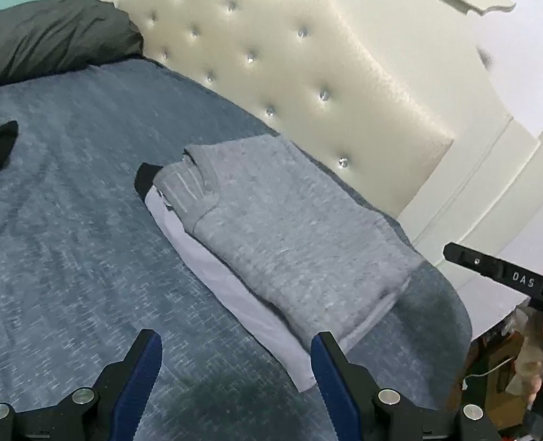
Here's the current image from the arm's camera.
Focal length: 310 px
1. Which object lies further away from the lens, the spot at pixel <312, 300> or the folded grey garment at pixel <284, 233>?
the folded grey garment at pixel <284, 233>
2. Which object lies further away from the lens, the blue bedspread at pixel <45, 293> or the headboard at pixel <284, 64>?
the headboard
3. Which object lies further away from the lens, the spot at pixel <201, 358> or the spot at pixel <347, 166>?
the spot at pixel <347, 166>
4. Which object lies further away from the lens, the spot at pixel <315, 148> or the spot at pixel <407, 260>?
the spot at pixel <315, 148>
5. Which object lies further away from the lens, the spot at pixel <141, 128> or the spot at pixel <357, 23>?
the spot at pixel <141, 128>
